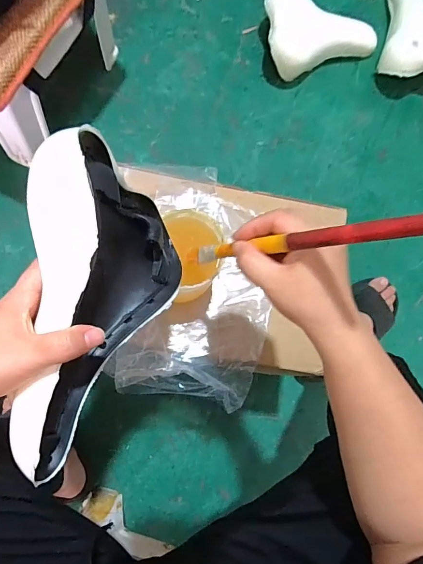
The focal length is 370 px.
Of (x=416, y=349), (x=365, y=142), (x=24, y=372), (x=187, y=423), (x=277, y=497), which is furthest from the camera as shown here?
(x=365, y=142)

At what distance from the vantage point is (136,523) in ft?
2.074

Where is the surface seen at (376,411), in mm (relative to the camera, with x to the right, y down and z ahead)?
(127, 106, 288)

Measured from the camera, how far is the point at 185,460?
2.264 ft

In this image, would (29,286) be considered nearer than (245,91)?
Yes

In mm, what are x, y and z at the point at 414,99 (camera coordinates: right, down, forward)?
(444, -381, 980)

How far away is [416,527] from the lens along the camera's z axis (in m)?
0.261

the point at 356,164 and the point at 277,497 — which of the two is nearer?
the point at 277,497

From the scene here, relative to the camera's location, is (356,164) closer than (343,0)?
Yes

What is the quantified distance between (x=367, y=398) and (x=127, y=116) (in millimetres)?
753

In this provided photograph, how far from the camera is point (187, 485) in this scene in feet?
2.221

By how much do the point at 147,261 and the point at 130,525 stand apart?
1.848ft

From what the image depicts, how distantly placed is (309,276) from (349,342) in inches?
2.38

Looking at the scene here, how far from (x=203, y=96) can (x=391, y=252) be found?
0.525m

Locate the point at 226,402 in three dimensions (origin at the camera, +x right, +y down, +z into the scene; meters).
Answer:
(0.019, 0.175, 0.500)

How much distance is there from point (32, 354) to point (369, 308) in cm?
68.2

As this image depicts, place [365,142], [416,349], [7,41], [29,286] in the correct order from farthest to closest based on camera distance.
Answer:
[365,142] > [416,349] > [7,41] > [29,286]

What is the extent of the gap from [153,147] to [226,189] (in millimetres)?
324

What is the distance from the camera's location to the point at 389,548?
272 millimetres

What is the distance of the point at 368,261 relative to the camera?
92.0 centimetres

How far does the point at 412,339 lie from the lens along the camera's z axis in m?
0.842

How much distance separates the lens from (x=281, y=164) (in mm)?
881

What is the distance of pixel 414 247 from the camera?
0.896m
